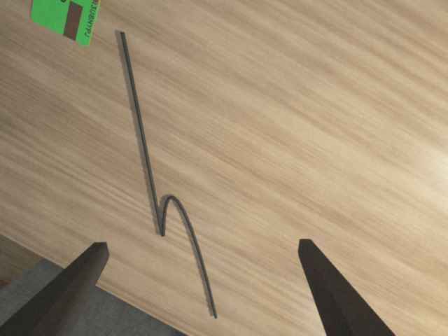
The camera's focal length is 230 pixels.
**What's the camera's distance to the spot at x=69, y=245?
1. 12.6 centimeters 2. 26.0 centimeters**
2

**What's the camera's distance to the spot at x=167, y=304?
1. 16.0 centimeters 2. 26.6 centimeters 3. 74.0 centimeters 4. 44.4 centimeters**
2

**What's the camera's distance to the spot at x=4, y=223?
1. 104.4 centimeters 2. 26.2 centimeters 3. 208.3 centimeters 4. 52.3 centimeters**
2

**What's the camera's distance to the spot at x=35, y=273?
1. 84.5 centimeters 2. 59.1 centimeters**
2

**What's the camera's distance to the spot at x=350, y=186?
1. 43.2 centimeters 2. 20.5 centimeters 3. 29.8 centimeters 4. 14.1 centimeters**
2

**What's the camera's distance to the spot at x=268, y=276?
1. 40.9 centimeters 2. 24.0 centimeters**
2

